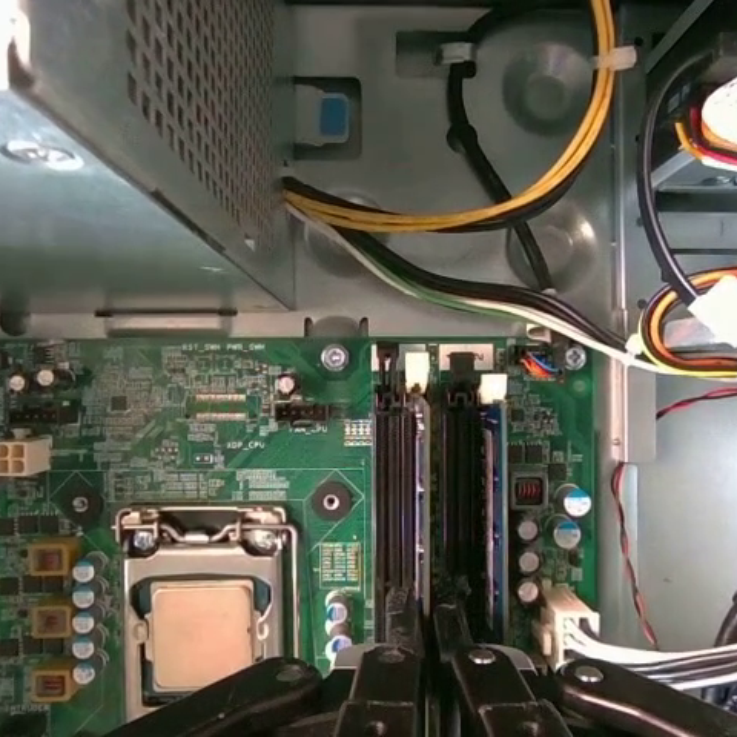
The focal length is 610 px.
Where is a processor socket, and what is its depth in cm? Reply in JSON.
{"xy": [198, 628], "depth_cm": 17.6}
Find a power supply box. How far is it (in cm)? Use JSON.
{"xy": [99, 138], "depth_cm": 5.4}
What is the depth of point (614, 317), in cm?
19.3
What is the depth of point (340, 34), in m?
0.194
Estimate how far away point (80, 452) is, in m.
0.181
